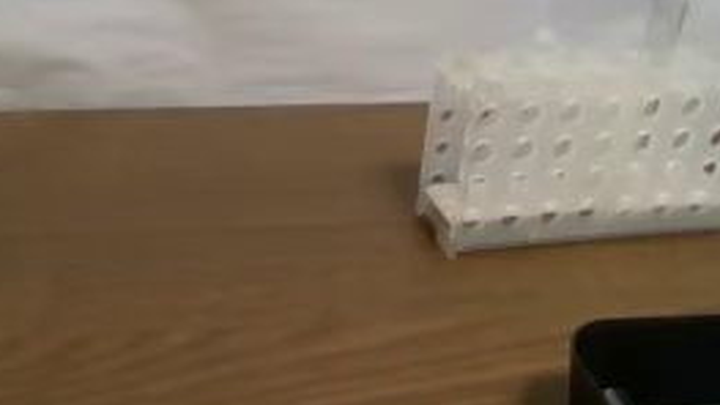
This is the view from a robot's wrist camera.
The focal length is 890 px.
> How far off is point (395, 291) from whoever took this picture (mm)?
Looks like 450 mm.
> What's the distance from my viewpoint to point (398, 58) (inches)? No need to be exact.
Its depth is about 25 in.
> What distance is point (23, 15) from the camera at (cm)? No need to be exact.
57 cm or so.
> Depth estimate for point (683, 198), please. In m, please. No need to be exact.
Its depth is about 0.52 m.
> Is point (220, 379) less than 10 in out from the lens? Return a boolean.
false
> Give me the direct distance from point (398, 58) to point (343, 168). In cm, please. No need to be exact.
The distance is about 12 cm.
